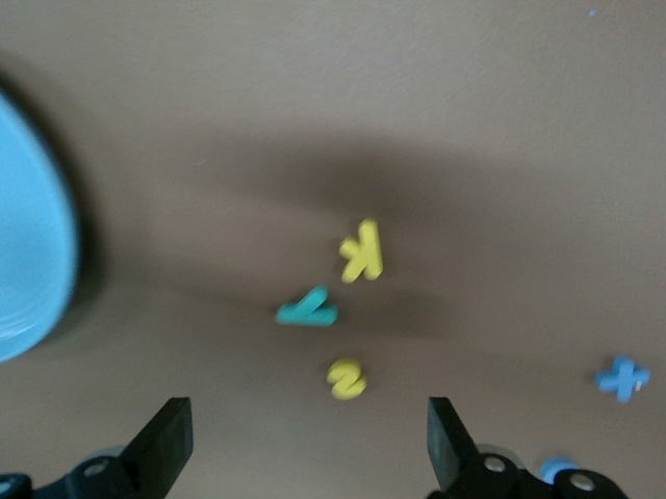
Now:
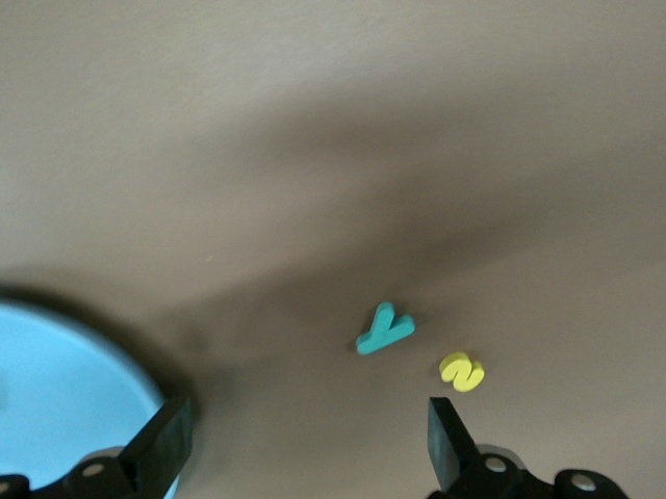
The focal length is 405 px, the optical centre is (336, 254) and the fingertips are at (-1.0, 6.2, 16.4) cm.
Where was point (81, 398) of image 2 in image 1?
out of view
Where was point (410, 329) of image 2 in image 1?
[330, 320]
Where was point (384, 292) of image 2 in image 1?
[327, 279]
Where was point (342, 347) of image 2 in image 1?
[265, 307]
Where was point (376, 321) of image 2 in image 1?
[306, 299]
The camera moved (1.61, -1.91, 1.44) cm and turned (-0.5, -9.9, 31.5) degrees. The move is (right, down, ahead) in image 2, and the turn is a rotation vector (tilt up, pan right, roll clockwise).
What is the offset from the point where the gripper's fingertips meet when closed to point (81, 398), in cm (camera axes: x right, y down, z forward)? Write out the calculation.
In image 1: out of view, so can't triangulate
Depth ≈ 24.3 cm
Right of the camera ≈ -15.5 cm
Down from the camera ≈ 8.8 cm
From the fingertips = (right, down, depth) - fingertips = (-15.5, 8.8, 24.3) - (-1.0, 6.2, 16.4) = (-14.5, 2.6, 7.9) cm
Is that point where the fingertips would close? no
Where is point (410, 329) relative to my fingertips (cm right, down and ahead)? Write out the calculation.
In image 1: (330, 320)
Lens distortion: small
With the camera's turn undone = (330, 320) rotated by (0.5, 9.9, -31.5) degrees = (432, 292)
Disparity in y = 292 - 329 = -37 px
Pixels from centre = 292 - 254 = 38 px
Depth = (focal length * move down - pixels from centre * move ahead) / disparity = (405 * (-1.91) - 38 * 1.44) / (-37) = (-773.55 - 54.72) / (-37) = -828.27 / (-37) = 22.4 cm
Right of the camera = (x - centre x) * depth / focal length = (410 - 336) * 22.4 / 405 = 4.1 cm
Down from the camera = (y - centre y) * depth / focal length = (329 - 254) * 22.4 / 405 = 4.1 cm
From the fingertips = (right, down, depth) - fingertips = (4.1, 4.1, 22.4) - (-1.0, 6.2, 16.4) = (5.1, -2.1, 6.0) cm
Is that point where the fingertips would close? no
